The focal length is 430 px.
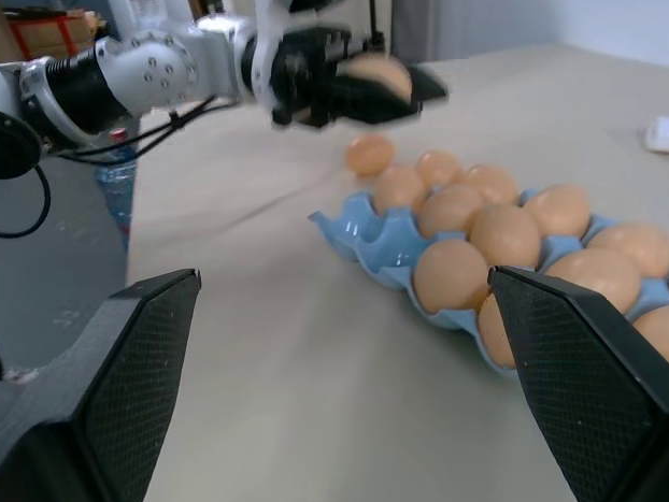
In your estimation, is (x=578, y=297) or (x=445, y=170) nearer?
(x=578, y=297)

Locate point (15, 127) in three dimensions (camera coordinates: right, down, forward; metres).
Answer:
(-0.215, -0.083, 0.277)

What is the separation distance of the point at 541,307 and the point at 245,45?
0.29 metres

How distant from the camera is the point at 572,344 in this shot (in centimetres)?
7.2

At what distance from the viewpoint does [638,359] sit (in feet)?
0.21

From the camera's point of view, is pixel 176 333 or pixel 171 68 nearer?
pixel 176 333

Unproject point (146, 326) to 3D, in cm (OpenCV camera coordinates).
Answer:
(-3.2, 1.3, 7.2)

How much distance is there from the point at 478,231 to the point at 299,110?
0.15 meters

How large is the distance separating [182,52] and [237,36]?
0.04 m

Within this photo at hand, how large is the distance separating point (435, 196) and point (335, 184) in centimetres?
15.0

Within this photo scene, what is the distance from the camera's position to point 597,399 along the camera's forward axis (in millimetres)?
66

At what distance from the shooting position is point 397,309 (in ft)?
0.92

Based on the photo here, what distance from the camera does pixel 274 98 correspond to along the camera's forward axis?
29.5 centimetres

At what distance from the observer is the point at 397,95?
10.37 inches

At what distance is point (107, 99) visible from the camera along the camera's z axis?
30.7 centimetres

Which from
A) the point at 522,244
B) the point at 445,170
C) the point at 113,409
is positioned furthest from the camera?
the point at 445,170

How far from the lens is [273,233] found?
1.189ft

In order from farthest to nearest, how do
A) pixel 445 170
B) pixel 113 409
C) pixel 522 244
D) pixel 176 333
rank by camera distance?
pixel 445 170 > pixel 522 244 > pixel 176 333 > pixel 113 409

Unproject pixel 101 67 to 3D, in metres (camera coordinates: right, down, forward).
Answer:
(-0.167, -0.132, 0.297)

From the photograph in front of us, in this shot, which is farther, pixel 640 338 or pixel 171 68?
pixel 171 68

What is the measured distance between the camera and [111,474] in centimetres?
6.0

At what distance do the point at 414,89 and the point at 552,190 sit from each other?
115 millimetres

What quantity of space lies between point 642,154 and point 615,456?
0.48 m
